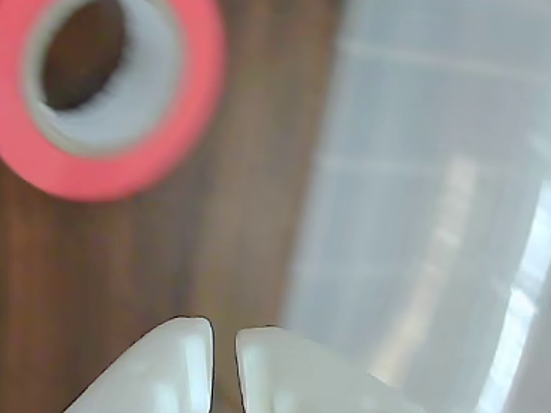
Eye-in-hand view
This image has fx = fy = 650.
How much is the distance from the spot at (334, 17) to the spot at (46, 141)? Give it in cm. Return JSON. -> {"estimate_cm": 10.3}
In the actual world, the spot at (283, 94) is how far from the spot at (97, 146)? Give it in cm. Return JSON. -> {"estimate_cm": 6.8}
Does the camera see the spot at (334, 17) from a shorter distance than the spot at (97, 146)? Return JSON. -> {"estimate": false}
